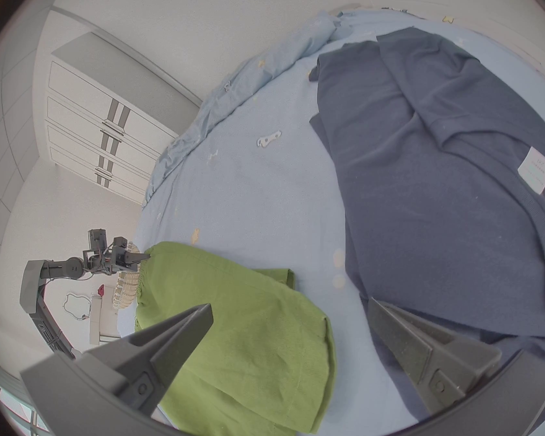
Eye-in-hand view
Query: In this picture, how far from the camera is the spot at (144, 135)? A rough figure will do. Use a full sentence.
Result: The spot at (144, 135) sits 46 in from the camera.
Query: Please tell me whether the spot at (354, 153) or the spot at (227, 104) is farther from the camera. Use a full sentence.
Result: Given the spot at (354, 153) and the spot at (227, 104), the farther one from the lens is the spot at (227, 104).
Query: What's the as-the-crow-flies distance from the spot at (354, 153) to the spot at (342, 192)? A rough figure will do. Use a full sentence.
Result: The straight-line distance between the spot at (354, 153) and the spot at (342, 192) is 2 in.
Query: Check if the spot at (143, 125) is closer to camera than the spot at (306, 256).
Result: No
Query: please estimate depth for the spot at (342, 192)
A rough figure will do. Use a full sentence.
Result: The spot at (342, 192) is at a depth of 6 in.
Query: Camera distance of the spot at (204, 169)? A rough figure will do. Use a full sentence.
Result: The camera sees the spot at (204, 169) at a depth of 17 in.
